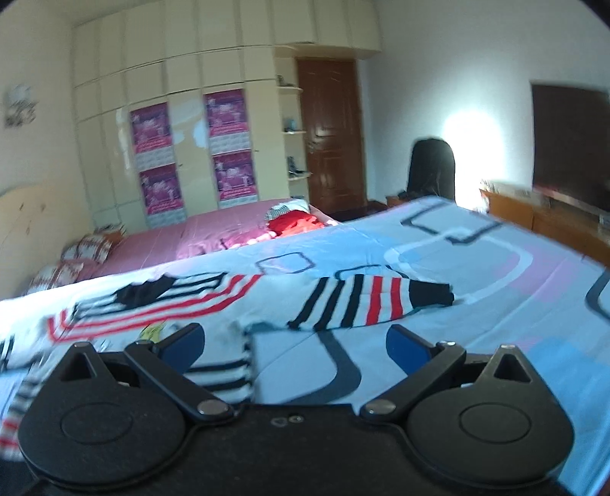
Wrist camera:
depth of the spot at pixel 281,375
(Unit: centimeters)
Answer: 29.4 centimeters.
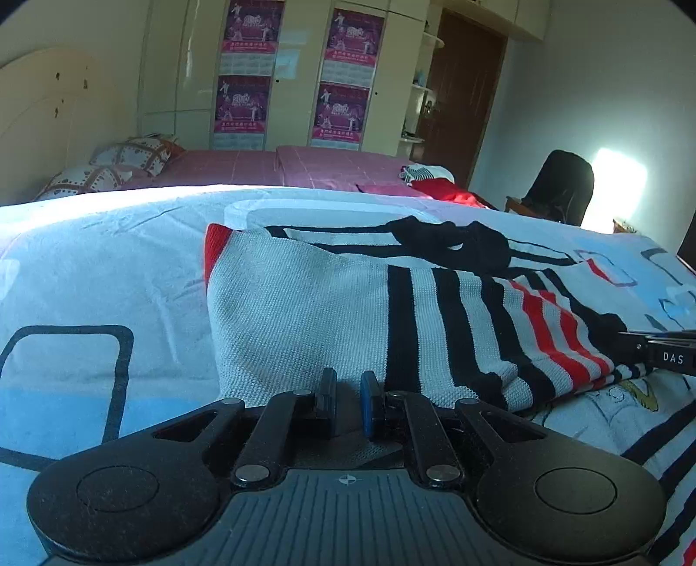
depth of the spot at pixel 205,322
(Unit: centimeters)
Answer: 18.4 centimeters.
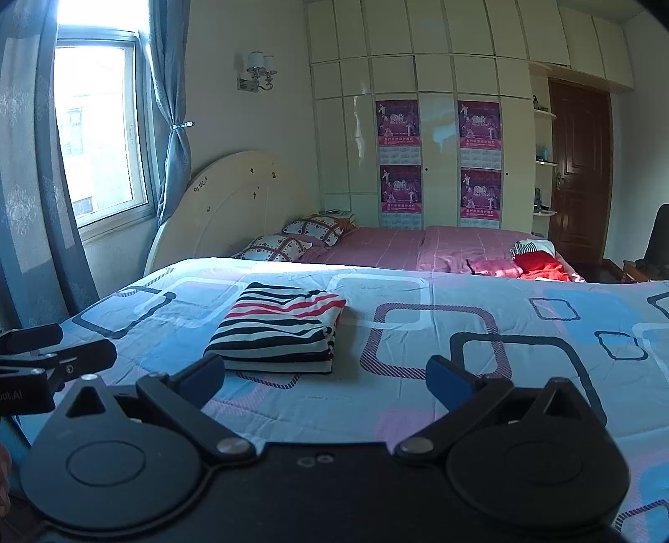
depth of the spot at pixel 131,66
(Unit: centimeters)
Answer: 100.4 centimeters.
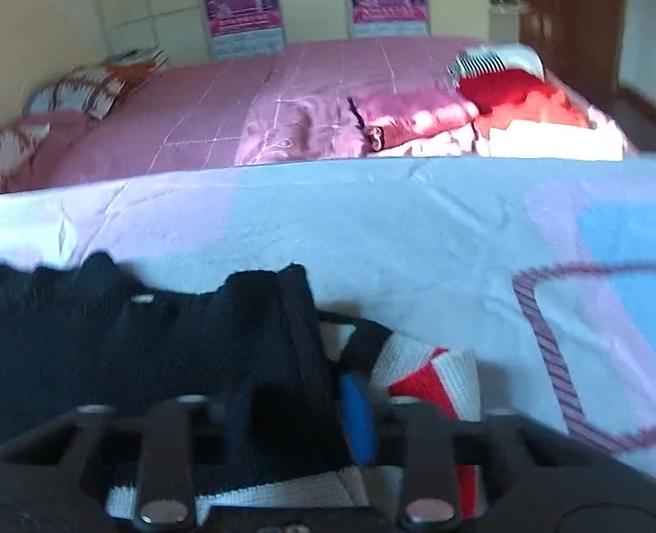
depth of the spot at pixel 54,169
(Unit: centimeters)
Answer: 111.5 centimeters.
